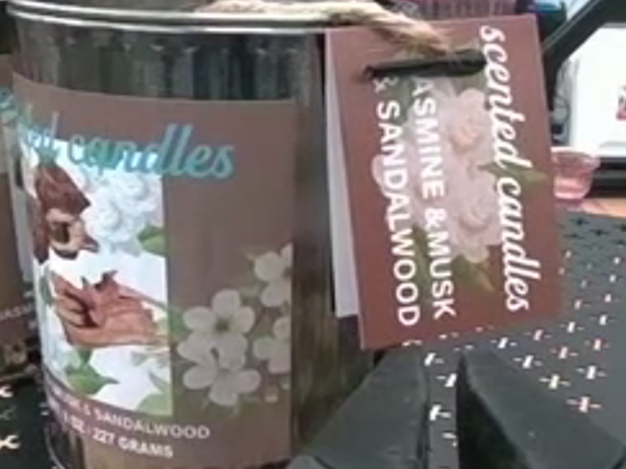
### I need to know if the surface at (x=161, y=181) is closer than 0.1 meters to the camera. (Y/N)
N.

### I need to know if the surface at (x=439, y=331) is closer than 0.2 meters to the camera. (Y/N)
Y.

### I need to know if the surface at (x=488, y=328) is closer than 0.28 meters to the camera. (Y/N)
Y.

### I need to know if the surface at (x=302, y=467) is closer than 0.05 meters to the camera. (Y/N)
N.

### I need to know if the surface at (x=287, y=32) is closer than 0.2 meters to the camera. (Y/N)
Y.

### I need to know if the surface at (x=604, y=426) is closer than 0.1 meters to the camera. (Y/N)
N.

